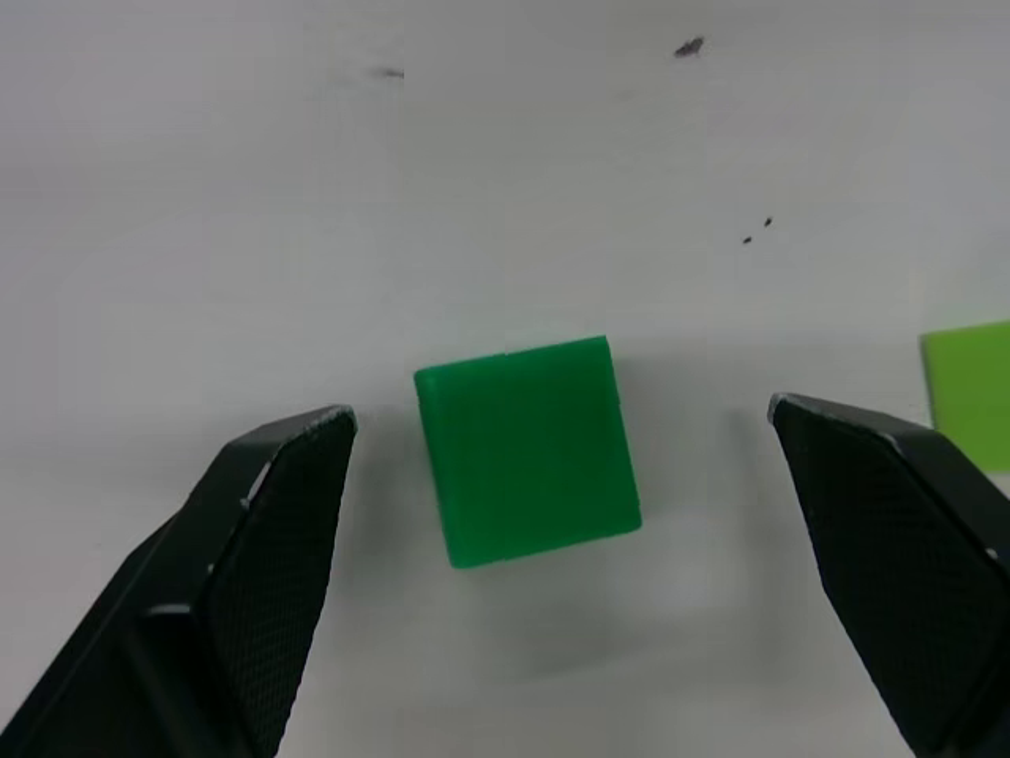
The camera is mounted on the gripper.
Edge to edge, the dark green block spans 29 millimeters.
